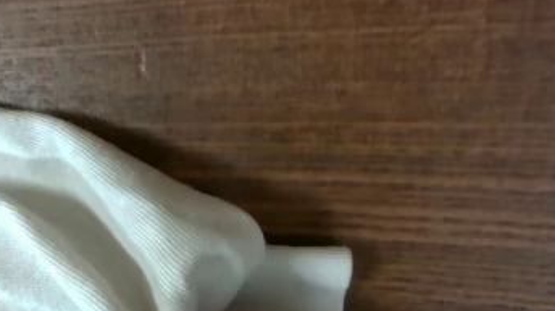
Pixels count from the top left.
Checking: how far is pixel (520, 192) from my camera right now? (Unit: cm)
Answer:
Looks like 9.5 centimetres.
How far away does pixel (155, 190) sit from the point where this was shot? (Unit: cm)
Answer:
The camera is 9.5 centimetres from pixel (155, 190).
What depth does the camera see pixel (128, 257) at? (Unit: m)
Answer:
About 0.096 metres.
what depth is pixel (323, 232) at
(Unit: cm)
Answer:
It's about 9.9 centimetres away.
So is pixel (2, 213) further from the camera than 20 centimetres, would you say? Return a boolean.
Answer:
False
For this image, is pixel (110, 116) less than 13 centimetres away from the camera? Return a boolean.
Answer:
True
